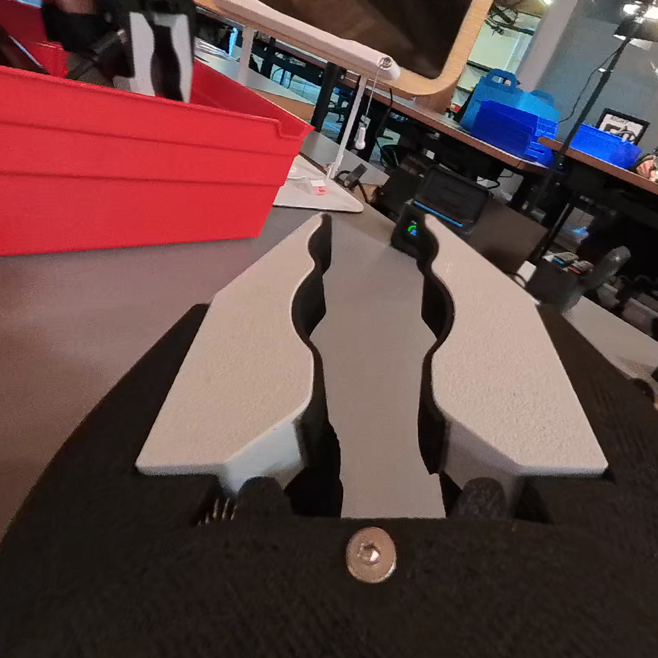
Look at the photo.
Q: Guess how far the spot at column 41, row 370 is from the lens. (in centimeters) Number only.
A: 20.1
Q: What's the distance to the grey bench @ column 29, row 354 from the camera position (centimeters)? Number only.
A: 20.6
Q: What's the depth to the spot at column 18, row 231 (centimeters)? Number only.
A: 24.0
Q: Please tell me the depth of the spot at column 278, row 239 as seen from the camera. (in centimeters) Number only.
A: 37.7
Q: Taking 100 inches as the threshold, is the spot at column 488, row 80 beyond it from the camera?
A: no
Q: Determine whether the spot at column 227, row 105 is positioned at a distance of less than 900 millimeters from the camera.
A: yes
